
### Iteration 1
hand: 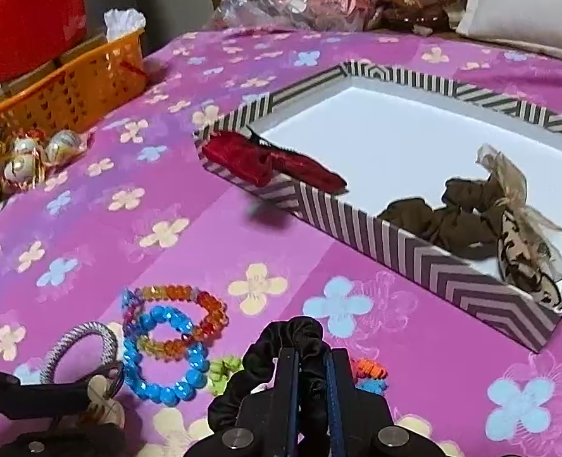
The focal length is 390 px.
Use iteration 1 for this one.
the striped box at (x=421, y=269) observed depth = 20.6cm

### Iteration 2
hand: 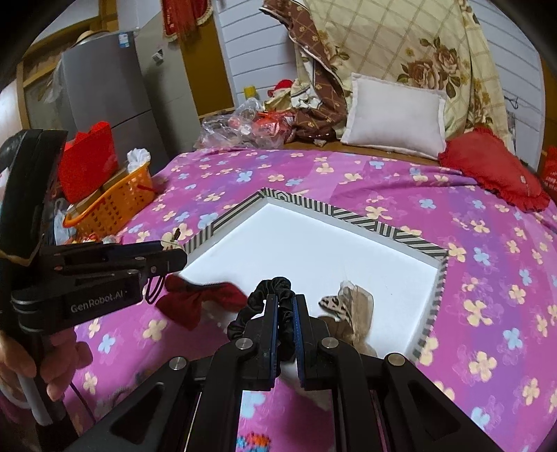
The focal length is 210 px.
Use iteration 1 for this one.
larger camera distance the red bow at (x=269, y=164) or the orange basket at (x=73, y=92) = the orange basket
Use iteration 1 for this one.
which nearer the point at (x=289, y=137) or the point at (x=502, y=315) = the point at (x=502, y=315)
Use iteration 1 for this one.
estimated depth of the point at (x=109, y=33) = 57.6cm
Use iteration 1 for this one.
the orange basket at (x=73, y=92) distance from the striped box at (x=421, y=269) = 59.4cm
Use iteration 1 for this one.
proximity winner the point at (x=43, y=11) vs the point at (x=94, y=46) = the point at (x=43, y=11)
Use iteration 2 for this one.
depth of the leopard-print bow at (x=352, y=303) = 19.4cm
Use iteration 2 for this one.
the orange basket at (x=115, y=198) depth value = 44.8cm
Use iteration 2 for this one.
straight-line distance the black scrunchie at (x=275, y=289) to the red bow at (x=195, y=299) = 12.3cm
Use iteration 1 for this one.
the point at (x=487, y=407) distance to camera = 15.3cm
